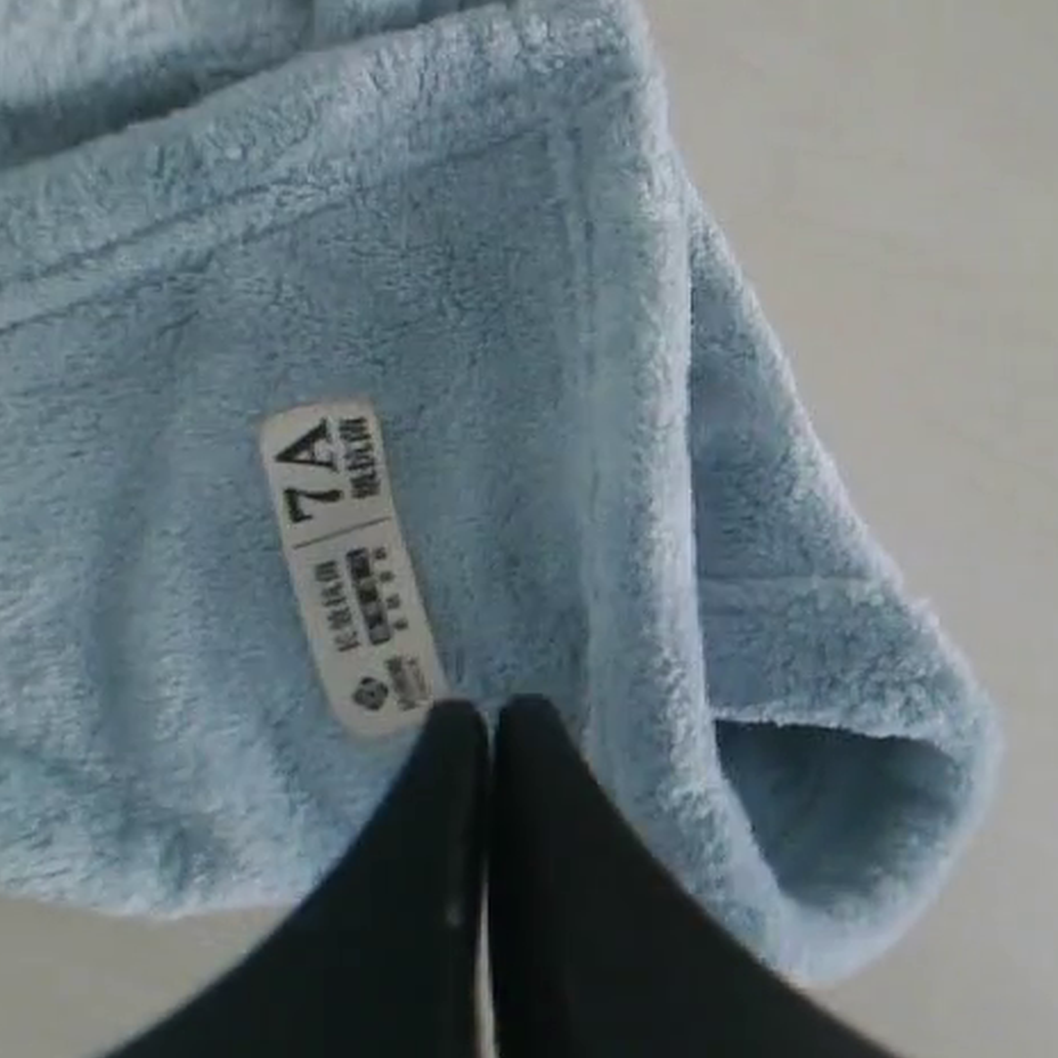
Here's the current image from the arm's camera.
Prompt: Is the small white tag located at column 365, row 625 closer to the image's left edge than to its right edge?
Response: Yes

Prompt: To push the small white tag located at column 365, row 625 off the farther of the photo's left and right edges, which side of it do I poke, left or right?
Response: Left

